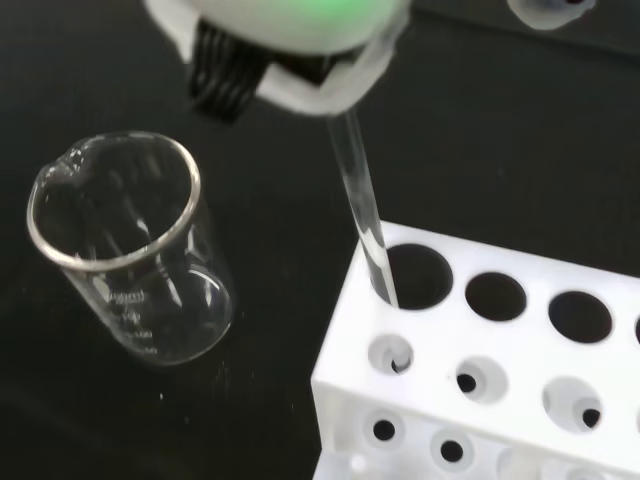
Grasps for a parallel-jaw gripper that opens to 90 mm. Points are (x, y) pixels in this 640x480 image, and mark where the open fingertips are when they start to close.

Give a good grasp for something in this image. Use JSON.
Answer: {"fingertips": [[34, 286], [230, 189]]}

